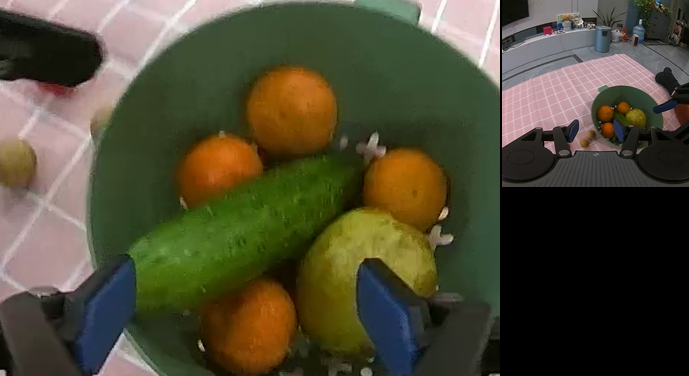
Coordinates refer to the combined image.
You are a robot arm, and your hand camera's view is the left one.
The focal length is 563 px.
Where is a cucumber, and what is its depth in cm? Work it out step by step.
Location: (242, 233)
Endpoints: (227, 189), (268, 270)
Size in the image = √((268 - 227)² + (270 - 189)²) = 91 px
Real size ≈ 3.8 cm
Depth = focal length · real size / size in the image = 563 · 3.8 / 91 = 23.5 cm
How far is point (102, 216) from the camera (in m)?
0.222
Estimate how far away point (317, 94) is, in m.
0.271
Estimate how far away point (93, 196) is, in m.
0.218
